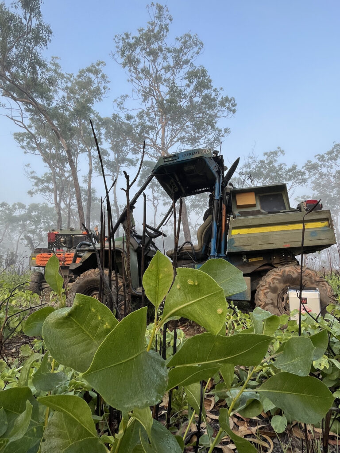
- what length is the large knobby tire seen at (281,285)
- Probably 0.69 m.
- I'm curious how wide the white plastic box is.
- 0.25 m wide.
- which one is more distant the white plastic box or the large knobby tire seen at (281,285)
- The large knobby tire.
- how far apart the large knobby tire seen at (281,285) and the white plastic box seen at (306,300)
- About 0.67 m.
